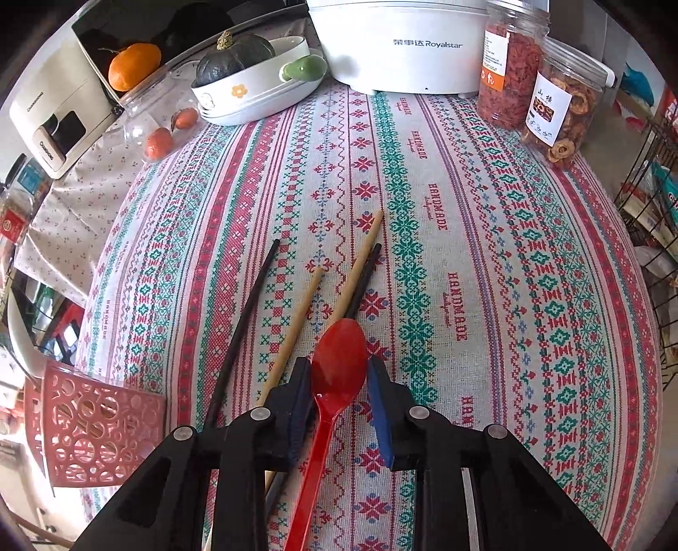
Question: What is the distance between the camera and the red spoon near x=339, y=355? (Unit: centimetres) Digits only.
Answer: 12.3

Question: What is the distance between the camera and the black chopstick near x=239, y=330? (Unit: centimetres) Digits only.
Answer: 15.1

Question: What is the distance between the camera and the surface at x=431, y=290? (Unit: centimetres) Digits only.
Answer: 14.1

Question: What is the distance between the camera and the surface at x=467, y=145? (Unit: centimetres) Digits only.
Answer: 17.5

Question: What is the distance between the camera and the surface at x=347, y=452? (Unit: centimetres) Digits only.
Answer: 11.7

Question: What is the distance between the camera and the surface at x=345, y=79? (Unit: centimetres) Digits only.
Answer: 21.6

